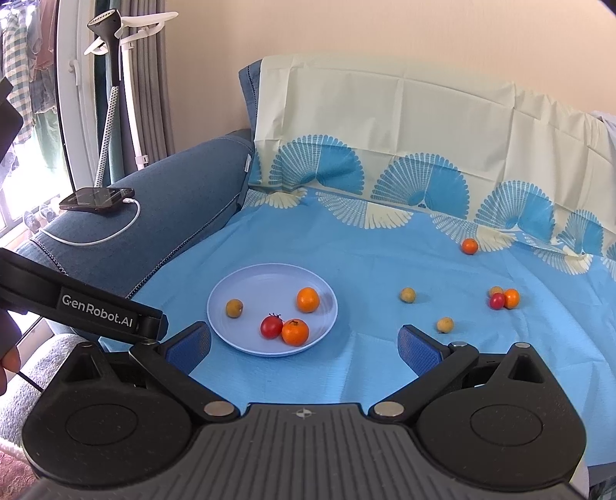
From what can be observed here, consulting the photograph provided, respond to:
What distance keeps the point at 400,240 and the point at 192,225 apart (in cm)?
44.8

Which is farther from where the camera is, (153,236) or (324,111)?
(324,111)

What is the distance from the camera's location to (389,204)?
28.68 inches

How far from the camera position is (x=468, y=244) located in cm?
57.0

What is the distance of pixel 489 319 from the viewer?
42.0 cm

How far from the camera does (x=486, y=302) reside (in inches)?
18.08

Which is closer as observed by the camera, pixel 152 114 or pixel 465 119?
pixel 465 119

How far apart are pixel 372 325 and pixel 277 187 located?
0.497 metres

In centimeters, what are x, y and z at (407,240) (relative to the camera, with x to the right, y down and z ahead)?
(23.0, -4.0, 62.0)

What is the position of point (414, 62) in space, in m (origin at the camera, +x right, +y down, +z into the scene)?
(0.281, -0.501, 0.578)

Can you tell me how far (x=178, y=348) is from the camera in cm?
9.6

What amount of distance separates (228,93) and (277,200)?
0.503 meters

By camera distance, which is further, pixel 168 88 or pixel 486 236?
pixel 168 88

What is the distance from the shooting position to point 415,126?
641mm

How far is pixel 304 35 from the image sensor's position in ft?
2.294

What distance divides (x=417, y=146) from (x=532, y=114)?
37.0 cm

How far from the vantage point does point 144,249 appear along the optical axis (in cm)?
42.9
